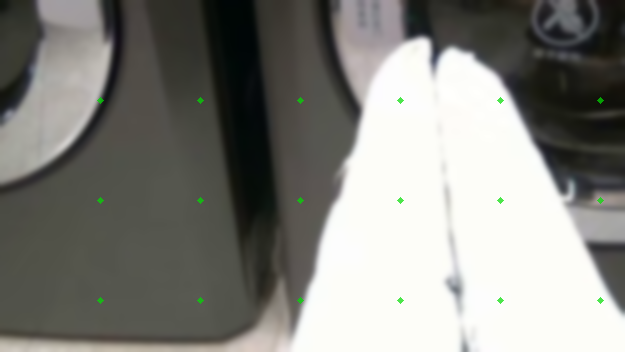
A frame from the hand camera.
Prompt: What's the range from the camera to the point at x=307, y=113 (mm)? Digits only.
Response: 700

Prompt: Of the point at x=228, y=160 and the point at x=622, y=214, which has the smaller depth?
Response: point at x=622, y=214

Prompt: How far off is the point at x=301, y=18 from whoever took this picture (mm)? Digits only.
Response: 626

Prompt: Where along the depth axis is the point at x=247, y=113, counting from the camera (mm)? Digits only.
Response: 834

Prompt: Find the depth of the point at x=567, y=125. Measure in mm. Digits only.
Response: 664

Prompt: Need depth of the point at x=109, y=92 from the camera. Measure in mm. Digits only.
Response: 724

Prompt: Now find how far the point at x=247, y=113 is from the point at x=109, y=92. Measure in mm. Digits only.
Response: 165

